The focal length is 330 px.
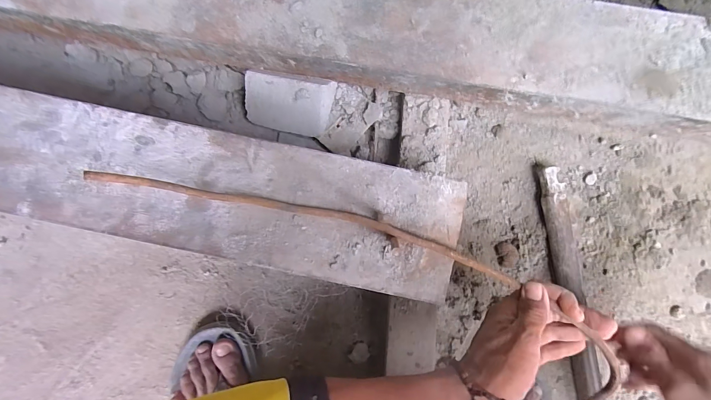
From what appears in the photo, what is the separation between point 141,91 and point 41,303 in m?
0.333

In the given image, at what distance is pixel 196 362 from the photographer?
42.2 cm

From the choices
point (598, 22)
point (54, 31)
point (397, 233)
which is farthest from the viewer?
point (54, 31)

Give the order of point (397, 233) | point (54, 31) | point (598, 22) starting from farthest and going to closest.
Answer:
point (54, 31) → point (598, 22) → point (397, 233)

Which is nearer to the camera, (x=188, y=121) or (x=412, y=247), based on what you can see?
(x=412, y=247)

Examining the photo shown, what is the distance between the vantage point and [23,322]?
0.467 metres

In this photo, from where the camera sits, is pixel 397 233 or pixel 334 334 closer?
pixel 397 233

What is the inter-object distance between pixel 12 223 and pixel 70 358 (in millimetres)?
211

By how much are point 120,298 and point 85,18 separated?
36.5 centimetres

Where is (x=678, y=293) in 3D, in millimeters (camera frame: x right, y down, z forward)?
(450, 130, 456)

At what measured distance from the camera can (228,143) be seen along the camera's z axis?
319 mm

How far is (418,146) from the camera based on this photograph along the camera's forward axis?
0.424 metres

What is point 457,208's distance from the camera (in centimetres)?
31.3

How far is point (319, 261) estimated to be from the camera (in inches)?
12.32

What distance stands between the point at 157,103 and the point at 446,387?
513 mm

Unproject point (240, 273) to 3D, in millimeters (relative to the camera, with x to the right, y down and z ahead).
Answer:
(-161, 103, 459)

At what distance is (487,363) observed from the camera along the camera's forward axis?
26.1 centimetres

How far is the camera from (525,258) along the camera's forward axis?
45.4cm

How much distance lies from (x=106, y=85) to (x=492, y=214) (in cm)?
59.3

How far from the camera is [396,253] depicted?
0.312 metres

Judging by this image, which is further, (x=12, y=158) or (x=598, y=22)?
(x=598, y=22)

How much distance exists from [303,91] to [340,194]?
169 mm

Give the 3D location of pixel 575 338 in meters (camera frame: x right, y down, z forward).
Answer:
(0.205, 0.129, 0.305)
